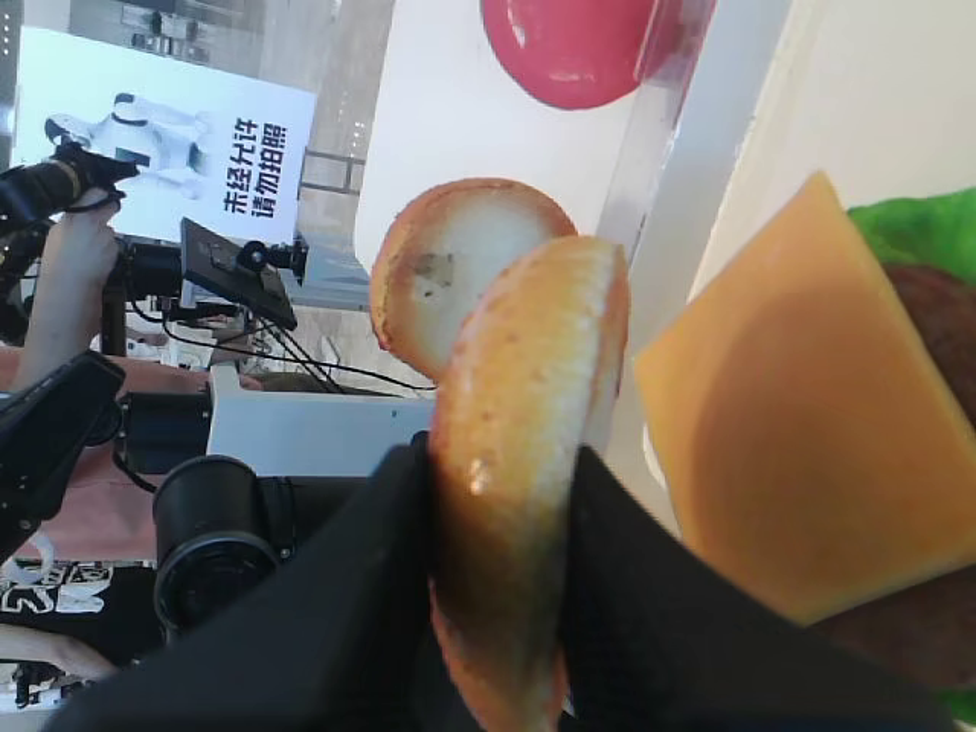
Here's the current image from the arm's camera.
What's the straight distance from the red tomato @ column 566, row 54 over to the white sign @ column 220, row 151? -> 96.9 in
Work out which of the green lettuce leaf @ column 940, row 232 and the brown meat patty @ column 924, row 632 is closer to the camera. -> The brown meat patty
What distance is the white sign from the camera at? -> 98.1 in
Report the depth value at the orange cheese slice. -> 6.5 in
